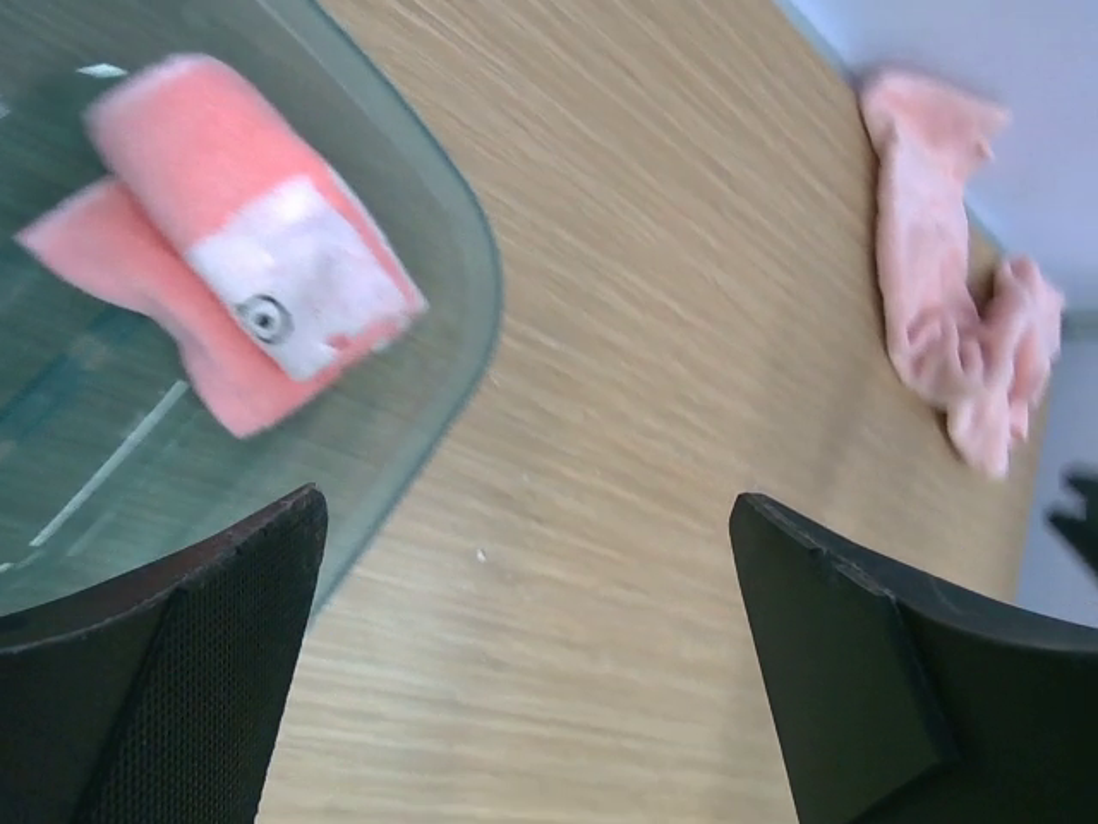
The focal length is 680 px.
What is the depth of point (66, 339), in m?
0.286
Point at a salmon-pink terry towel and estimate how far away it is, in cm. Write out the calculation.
Pixel: (295, 258)
Edges: (190, 265), (319, 155)
Size in pixels = √((319 − 190)² + (265 − 155)²) = 170 px
Actual size ≈ 7.3 cm
Depth = focal length × actual size ÷ size in pixels = 680 × 7.3 ÷ 170 = 29.2 cm
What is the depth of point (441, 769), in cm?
38.6
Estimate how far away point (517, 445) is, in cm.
41.2
